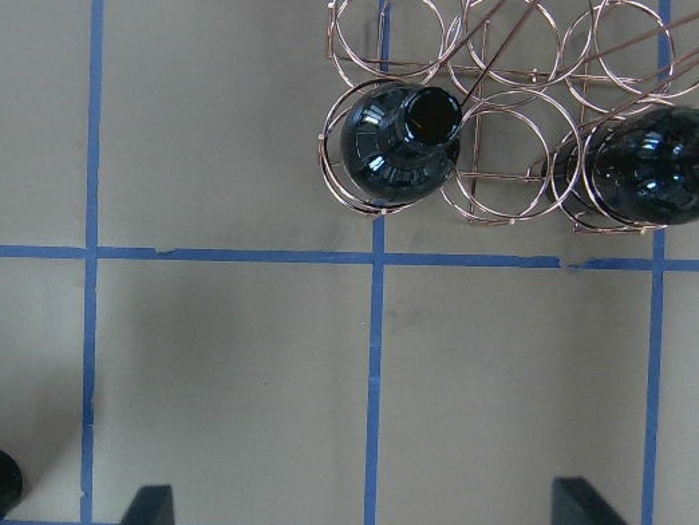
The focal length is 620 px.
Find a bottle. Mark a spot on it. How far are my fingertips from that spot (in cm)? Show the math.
Where the fingertips would meet: at (359, 496), depth: about 16.0 cm
Bottle: at (418, 126), depth: about 27.2 cm
Forward = object depth - fingertip depth = 27.2 - 16.0 = 11.2 cm
Right of the fingertips: about 3.4 cm
Down from the fingertips: about -12.0 cm
Distance = sqrt(forward^2 + right^2 + down^2) = sqrt(11.2^2 + 3.4^2 + (-12.0)^2) = 16.8 cm
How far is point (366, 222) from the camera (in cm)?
52.7
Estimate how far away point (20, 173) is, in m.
0.528
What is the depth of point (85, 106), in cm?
52.6
